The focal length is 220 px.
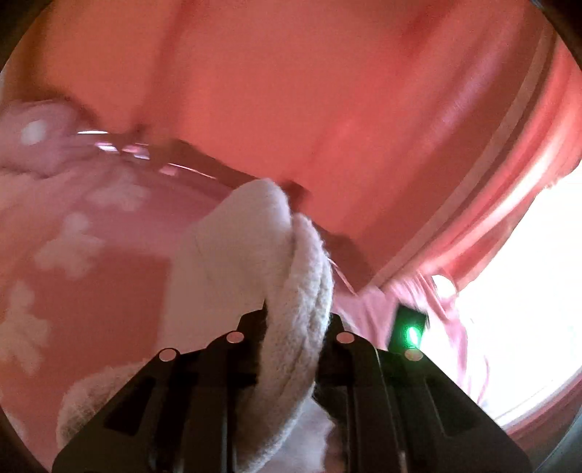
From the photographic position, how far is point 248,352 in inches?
3.01

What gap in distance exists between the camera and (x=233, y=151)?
41.6 cm

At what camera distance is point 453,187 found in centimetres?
31.0

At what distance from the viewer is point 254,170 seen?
45.6 cm

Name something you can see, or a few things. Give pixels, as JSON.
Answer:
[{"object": "sweater", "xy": [298, 291]}]

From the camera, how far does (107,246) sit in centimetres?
23.4

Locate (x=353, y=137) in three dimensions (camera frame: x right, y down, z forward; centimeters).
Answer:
(11.3, -18.0, 36.6)

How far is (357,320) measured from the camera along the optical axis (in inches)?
16.48

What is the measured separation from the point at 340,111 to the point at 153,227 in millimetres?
369

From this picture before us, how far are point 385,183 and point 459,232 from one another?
1.067 feet

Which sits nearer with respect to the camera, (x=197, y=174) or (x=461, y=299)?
(x=197, y=174)

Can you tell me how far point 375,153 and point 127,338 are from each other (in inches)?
18.38

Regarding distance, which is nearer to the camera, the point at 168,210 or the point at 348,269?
the point at 168,210

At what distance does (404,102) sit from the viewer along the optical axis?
11.70 inches

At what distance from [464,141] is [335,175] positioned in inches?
10.44

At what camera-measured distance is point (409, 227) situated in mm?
390

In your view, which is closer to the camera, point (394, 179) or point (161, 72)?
point (161, 72)

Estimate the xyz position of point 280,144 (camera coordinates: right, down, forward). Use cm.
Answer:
(-1.9, -17.7, 40.6)
